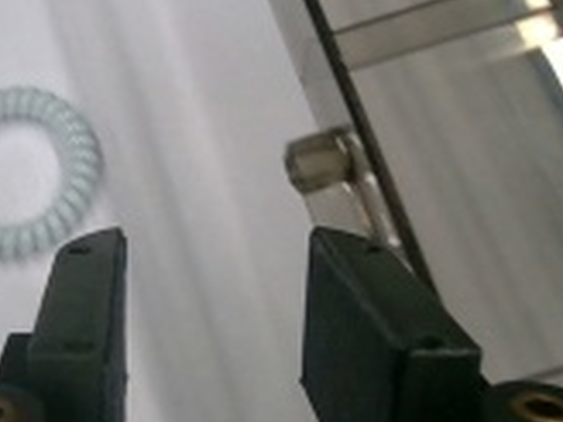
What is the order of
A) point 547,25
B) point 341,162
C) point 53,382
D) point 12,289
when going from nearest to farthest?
point 53,382 → point 341,162 → point 12,289 → point 547,25

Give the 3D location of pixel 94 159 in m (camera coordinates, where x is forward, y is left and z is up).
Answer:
(0.216, 0.056, 0.015)

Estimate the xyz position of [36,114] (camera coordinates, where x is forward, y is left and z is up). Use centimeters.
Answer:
(21.9, 7.5, 2.9)

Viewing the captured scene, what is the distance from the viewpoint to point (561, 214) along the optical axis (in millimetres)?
230

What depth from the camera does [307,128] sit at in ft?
0.755

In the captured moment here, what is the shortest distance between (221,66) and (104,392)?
174 millimetres

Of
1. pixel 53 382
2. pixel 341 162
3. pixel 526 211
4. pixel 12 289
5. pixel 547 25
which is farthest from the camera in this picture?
pixel 547 25

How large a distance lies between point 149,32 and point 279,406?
0.398ft

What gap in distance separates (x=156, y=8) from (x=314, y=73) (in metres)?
0.055

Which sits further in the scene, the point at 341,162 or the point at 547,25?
the point at 547,25

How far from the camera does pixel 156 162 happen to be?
22.0 cm

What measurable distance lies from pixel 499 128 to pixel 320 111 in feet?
0.175

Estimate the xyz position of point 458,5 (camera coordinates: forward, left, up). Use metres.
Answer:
(0.251, -0.054, 0.065)

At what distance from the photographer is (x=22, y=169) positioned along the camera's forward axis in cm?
21.4

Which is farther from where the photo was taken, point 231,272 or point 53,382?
point 231,272

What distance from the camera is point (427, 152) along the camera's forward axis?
232 mm

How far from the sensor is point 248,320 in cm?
20.8

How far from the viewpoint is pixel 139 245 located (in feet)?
0.691

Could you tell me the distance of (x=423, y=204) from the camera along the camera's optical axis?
226 mm

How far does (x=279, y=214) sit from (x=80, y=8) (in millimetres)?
93

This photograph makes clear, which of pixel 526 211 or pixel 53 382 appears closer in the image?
pixel 53 382

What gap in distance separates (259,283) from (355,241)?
0.379ft

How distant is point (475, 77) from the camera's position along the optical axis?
243mm
